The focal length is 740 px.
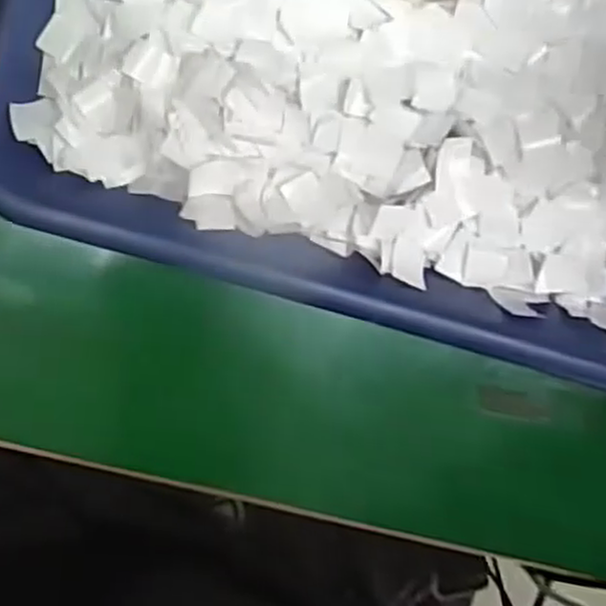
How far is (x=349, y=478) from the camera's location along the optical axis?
564mm

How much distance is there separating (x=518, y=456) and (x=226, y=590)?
221 millimetres

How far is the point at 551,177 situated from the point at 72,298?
0.37 metres

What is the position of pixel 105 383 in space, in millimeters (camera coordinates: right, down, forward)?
(-153, 61, 577)

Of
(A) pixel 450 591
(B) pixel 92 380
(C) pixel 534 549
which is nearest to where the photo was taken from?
(A) pixel 450 591

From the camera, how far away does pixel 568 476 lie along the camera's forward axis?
0.49 m

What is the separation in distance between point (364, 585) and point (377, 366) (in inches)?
7.47

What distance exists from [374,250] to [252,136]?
6.6cm

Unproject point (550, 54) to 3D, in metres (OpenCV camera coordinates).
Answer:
(0.101, -0.104, 0.311)

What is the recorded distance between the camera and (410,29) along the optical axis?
0.30 metres

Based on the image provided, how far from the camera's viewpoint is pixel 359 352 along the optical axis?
1.861ft

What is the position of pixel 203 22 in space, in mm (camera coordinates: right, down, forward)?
(-38, -110, 276)

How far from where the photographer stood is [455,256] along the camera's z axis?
31.8 cm

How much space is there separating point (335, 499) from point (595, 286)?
28.5 cm

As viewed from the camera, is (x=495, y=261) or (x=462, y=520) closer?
(x=495, y=261)

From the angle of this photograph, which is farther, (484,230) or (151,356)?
(151,356)

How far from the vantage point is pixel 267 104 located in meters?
0.29

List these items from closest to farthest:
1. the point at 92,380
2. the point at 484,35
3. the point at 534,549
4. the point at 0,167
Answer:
the point at 0,167
the point at 484,35
the point at 534,549
the point at 92,380

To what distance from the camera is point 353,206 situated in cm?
30.9

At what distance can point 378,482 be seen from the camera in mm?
556

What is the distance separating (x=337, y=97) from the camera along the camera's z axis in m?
0.30

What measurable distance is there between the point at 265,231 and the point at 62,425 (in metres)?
0.34

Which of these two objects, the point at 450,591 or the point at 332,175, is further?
the point at 450,591
